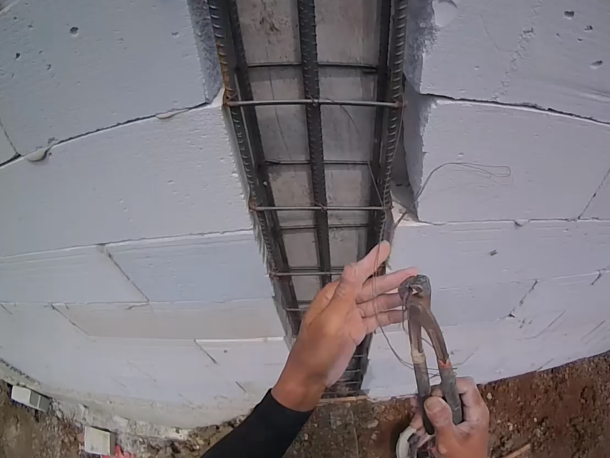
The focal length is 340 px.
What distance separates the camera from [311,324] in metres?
0.312

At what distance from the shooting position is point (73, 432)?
1.312 meters

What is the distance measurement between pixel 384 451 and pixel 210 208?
1.281m

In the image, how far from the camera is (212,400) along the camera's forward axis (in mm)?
1237

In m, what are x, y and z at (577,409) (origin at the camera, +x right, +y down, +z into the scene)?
(1.266, 0.816, 1.014)

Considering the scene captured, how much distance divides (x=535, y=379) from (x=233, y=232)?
59.48 inches

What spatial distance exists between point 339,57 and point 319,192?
183 mm

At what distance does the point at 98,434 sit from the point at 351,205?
70.60 inches

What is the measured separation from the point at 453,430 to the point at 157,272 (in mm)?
508

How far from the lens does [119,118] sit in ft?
1.055

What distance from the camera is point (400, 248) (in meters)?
0.521

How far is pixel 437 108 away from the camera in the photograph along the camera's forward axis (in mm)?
328

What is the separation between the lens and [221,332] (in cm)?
71.1

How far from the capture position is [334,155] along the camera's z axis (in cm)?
50.9

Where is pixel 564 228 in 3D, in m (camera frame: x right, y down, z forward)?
(0.453, -0.014, 0.465)

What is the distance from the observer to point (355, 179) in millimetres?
540

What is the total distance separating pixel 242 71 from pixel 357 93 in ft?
0.499

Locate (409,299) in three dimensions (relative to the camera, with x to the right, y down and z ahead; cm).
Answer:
(9.6, 6.4, 29.5)

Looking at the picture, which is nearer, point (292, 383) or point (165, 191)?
point (292, 383)
